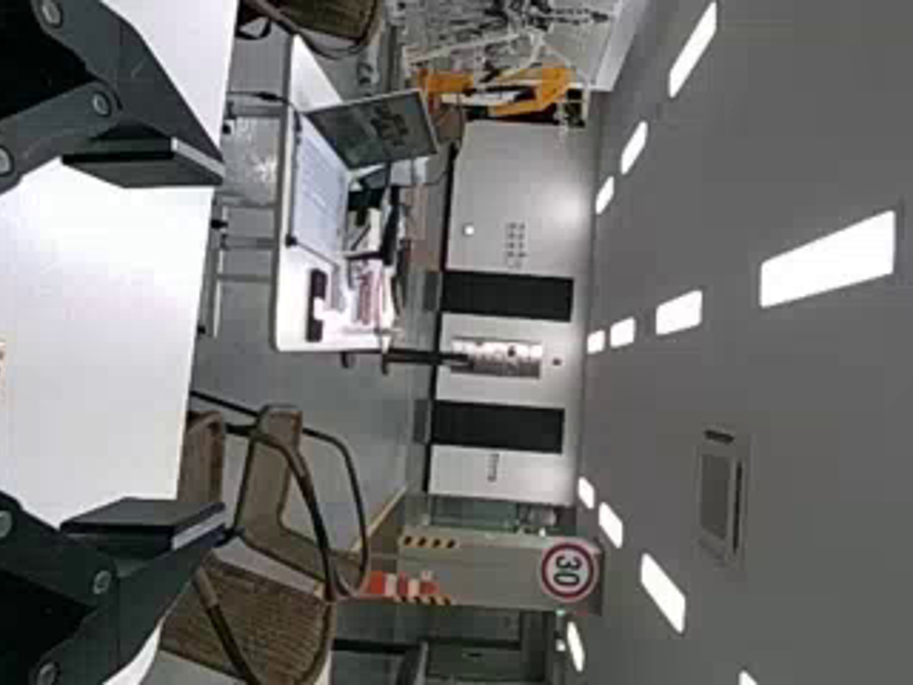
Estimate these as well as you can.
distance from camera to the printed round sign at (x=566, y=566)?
It's 4.72 meters away.

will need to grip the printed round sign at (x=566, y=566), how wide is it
0.42 meters

